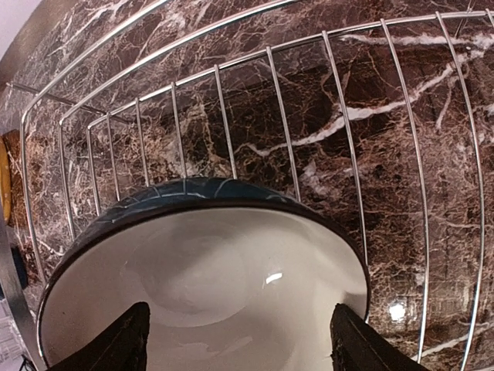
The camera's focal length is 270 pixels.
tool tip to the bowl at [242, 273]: 0.03 m.
